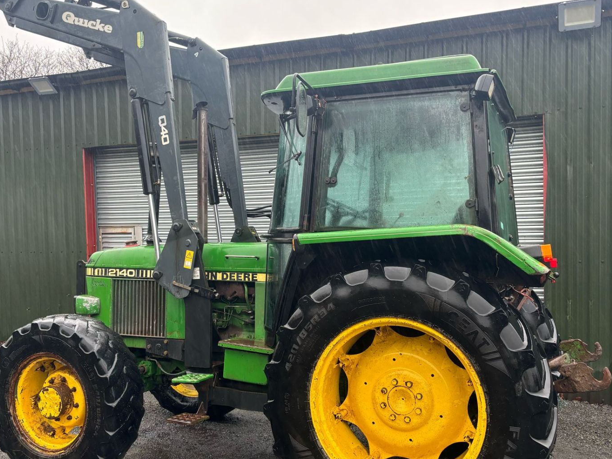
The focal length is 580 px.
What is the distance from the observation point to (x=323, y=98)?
11.5 feet

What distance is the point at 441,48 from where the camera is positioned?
21.5ft

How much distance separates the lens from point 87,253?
802 centimetres

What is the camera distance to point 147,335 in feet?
13.7

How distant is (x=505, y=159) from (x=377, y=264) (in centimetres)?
172

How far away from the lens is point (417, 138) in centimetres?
342

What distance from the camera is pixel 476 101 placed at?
336 centimetres

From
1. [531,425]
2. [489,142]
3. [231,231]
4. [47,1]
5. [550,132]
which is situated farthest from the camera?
[231,231]

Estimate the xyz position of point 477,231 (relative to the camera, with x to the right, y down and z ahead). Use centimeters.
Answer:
(83, 1, 289)

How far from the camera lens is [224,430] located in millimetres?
4779

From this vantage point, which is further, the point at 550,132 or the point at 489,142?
the point at 550,132

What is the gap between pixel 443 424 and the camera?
2.96m

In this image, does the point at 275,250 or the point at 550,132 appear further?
the point at 550,132

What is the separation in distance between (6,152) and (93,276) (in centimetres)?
517

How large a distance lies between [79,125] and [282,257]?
5627mm

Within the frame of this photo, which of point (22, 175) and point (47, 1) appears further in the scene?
point (22, 175)

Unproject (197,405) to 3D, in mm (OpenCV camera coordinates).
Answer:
(-973, 1589, 5147)

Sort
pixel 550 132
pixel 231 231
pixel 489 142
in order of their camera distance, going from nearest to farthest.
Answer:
pixel 489 142 → pixel 550 132 → pixel 231 231

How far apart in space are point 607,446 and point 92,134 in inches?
278

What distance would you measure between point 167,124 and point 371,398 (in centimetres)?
222

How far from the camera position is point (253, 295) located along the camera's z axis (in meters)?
3.90

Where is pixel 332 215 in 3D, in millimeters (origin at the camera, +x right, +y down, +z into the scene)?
(155, -81, 3430)

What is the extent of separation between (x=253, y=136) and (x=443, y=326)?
4.93m
